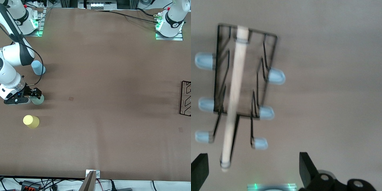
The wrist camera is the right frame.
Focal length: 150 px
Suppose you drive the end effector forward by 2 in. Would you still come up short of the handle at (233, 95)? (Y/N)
Y
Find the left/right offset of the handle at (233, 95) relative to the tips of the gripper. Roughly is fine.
Just about 3 cm to the left.
